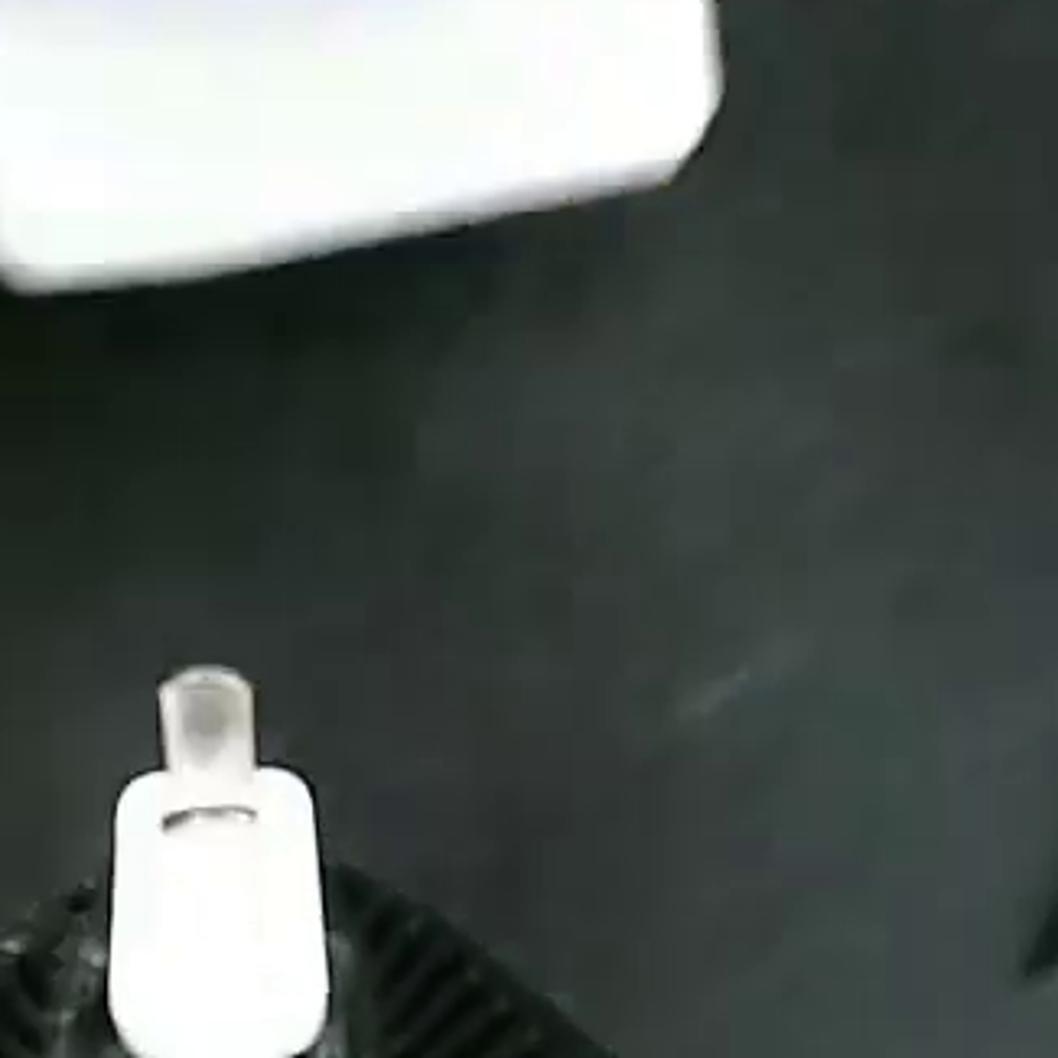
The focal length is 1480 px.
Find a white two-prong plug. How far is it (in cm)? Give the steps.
Pixel: (206, 864)
Endpoints: (112, 935), (323, 935)
Span in the image = 323 − 112 = 211 px
True span ≈ 1.6 cm
Distance = focal length × true span / span in the image = 1480 × 1.6 / 211 = 11.2 cm
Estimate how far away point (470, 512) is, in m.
0.145
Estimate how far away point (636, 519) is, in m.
0.150
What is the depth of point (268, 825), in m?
0.115
